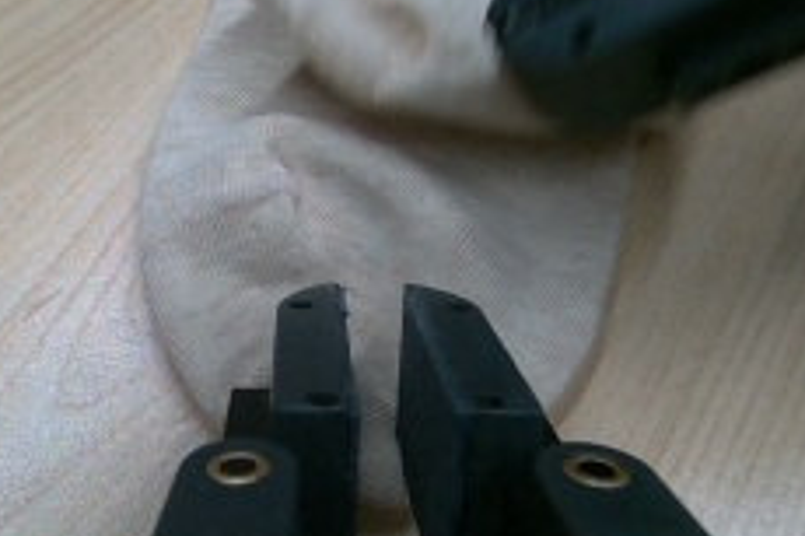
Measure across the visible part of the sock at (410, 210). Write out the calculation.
Real size ≈ 7.5 cm
Edge pixels: (156, 143), (609, 264)
Apparent size = sqrt((609 - 156)^2 + (264 - 143)^2) = 469 px
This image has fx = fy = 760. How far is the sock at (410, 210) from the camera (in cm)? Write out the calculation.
Distance from the camera = focal length * real size / apparent size = 760 * 7.5 / 469 = 12.2 cm
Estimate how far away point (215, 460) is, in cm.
6.7
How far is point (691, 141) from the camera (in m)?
0.144
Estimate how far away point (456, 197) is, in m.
0.116
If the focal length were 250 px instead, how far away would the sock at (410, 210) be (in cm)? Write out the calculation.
Distance from the camera = focal length * real size / apparent size = 250 * 7.5 / 469 = 4.0 cm
